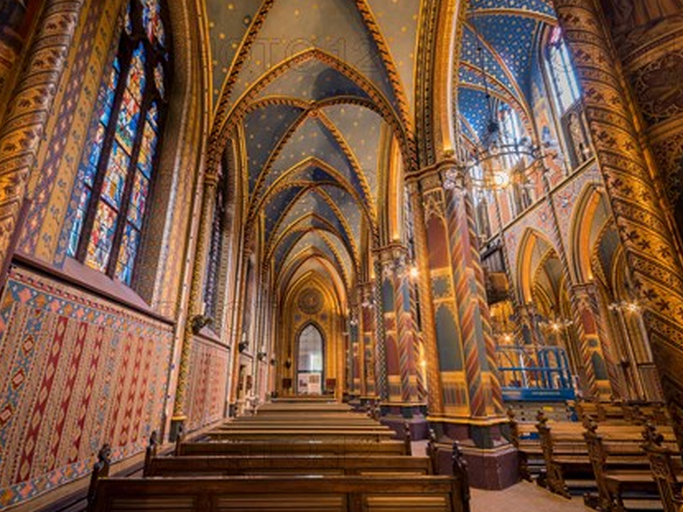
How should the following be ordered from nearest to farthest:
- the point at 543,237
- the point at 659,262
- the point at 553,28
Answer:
1. the point at 659,262
2. the point at 553,28
3. the point at 543,237

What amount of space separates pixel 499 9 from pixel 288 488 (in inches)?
514

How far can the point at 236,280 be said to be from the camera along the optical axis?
11029 mm

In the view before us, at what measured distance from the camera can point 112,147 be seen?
4784mm

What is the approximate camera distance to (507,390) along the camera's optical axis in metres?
10.8

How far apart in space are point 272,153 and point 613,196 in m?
10.5

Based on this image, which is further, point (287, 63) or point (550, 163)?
point (550, 163)

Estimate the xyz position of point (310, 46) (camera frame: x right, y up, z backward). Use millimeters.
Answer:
(-829, 5193, -8663)

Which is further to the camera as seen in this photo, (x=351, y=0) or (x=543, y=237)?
(x=543, y=237)

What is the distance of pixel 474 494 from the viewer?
524 centimetres

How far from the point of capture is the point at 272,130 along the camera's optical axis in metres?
11.4

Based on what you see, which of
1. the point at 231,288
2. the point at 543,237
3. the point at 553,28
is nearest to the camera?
the point at 231,288

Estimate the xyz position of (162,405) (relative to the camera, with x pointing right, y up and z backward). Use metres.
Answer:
(-2.90, -2.37, -5.67)

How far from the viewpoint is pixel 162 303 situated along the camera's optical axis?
5805 mm

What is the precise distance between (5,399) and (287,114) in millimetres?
10194

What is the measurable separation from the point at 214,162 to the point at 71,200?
4500 mm

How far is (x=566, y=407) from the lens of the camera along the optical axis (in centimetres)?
1110

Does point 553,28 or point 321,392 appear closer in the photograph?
point 553,28

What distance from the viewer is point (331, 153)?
13.2 meters

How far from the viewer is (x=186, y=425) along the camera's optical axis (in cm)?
685

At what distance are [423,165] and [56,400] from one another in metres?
7.01

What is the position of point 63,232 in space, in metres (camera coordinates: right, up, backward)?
(-2.78, 0.24, -3.37)

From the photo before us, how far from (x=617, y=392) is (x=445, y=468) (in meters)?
9.58
